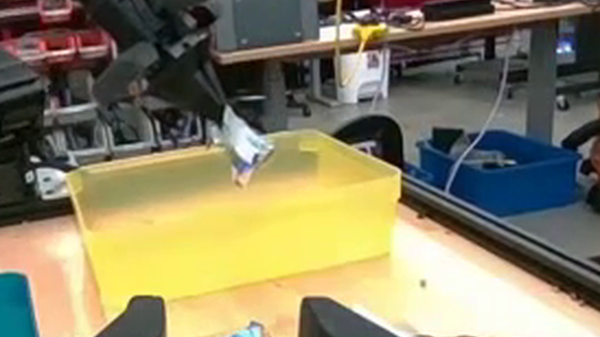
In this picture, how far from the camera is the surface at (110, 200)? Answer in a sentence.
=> I'd say 0.682m.
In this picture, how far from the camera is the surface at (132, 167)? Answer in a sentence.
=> I'd say 0.691m.
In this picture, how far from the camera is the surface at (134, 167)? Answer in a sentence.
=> I'd say 0.692m.
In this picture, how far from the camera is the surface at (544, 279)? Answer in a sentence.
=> I'd say 0.532m.
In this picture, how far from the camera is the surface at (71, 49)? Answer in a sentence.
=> I'd say 2.316m.
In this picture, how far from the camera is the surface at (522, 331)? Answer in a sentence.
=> I'd say 0.465m.
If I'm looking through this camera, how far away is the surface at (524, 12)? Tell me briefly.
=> Roughly 2.957m from the viewpoint.
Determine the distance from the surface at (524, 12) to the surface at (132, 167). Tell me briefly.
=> roughly 2.547m
